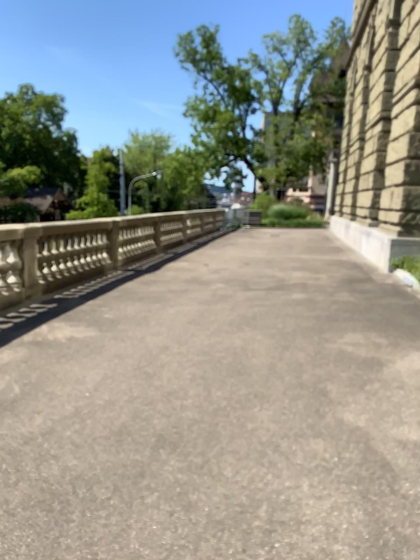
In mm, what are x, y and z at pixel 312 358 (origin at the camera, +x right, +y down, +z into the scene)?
(939, 769, 4129)

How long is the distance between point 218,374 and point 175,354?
0.67 m

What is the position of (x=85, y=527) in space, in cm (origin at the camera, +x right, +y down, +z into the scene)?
(-56, 115, 207)

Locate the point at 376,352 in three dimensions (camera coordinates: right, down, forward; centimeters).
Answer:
(155, 73, 424)

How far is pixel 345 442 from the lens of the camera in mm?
2783

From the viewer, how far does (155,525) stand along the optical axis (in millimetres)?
2088

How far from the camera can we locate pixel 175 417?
10.0 ft

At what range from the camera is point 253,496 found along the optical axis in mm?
2277

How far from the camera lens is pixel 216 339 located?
4.80m

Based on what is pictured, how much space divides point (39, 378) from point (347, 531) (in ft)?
8.56

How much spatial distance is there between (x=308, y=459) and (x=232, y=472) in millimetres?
459

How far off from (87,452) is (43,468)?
0.82 ft

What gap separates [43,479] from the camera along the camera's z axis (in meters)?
2.40

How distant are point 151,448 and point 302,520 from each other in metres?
0.97

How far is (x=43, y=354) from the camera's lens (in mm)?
4387

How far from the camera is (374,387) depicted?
353 cm

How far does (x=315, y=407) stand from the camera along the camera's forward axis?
10.6 feet
